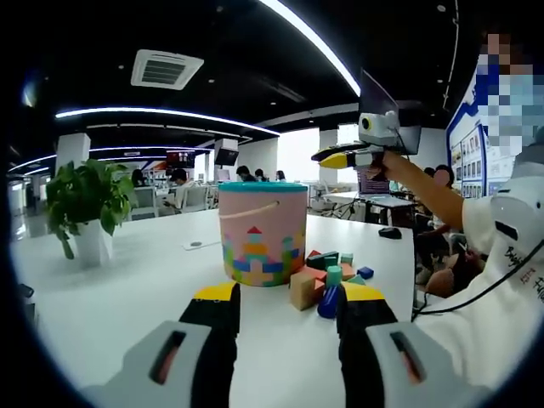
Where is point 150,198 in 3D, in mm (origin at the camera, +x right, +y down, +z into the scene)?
(-1964, -118, 2092)

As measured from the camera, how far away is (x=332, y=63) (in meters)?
1.738

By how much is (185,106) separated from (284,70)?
2.560 m

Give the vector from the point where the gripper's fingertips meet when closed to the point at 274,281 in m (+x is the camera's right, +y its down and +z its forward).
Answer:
(-0.018, 0.101, 0.212)

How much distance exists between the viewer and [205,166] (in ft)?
19.234

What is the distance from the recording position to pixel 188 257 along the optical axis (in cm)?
43.2

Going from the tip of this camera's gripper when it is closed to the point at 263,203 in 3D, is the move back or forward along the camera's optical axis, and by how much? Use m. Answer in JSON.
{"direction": "forward", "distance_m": 0.185}

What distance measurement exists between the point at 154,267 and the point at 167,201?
2717mm

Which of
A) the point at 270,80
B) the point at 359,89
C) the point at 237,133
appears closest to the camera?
the point at 359,89

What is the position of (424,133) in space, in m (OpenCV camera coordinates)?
(3.499, -1.832, 3.136)

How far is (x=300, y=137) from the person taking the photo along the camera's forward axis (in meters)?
5.366

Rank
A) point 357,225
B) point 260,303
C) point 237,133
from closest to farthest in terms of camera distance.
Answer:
point 260,303 → point 357,225 → point 237,133

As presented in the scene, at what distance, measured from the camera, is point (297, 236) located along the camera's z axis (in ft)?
1.134

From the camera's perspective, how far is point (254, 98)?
352.3 cm

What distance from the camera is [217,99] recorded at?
334.6 cm

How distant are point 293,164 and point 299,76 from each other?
310.9cm

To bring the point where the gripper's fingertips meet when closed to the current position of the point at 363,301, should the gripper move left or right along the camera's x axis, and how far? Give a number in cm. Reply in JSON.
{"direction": "right", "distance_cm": 4.7}

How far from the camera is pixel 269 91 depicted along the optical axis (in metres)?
3.226

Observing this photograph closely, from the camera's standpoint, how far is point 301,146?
17.644ft

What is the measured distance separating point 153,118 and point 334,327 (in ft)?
18.403

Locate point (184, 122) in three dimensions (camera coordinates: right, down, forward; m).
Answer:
(-3.047, -2.544, 4.373)

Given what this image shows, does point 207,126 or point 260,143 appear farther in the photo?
point 260,143

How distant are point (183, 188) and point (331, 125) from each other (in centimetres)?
433.8

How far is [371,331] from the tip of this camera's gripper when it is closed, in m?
0.080

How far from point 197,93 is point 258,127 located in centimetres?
242.9

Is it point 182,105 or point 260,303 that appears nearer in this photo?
point 260,303
